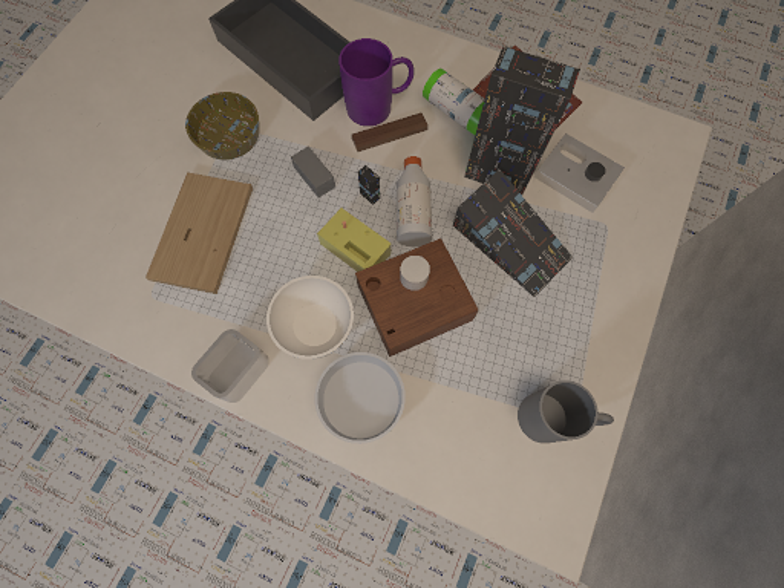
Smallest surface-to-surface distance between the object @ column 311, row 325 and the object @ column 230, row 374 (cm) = 2.2
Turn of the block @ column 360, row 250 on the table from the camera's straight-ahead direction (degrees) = 53
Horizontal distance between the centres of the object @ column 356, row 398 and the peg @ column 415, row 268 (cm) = 18.8
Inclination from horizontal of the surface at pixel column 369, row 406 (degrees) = 0
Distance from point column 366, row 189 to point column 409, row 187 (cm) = 7.1
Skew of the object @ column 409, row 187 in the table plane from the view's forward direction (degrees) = 1
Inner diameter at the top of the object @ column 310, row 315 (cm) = 11.6
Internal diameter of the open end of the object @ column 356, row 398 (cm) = 11.8
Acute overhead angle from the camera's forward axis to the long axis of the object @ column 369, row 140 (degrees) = 68
